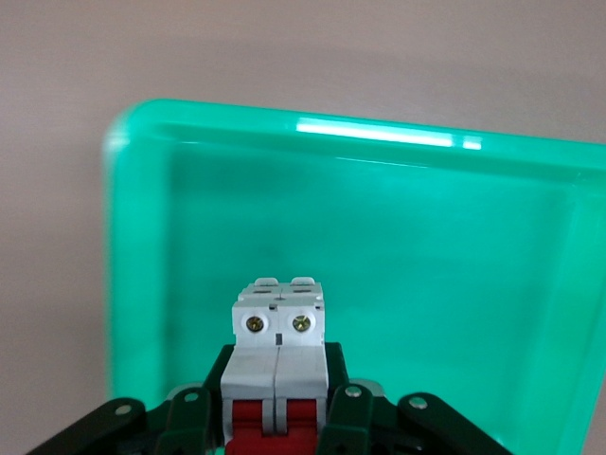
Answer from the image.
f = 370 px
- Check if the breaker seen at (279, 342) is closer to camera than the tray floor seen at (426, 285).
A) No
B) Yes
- B
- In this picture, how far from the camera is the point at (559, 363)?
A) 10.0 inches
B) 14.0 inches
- A
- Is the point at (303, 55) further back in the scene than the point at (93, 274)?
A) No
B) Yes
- A
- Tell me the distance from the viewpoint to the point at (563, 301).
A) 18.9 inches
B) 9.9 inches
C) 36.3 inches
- B
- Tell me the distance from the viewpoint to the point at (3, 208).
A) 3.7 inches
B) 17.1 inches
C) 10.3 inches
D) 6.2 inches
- C
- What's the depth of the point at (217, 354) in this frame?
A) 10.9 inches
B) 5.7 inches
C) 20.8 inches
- A
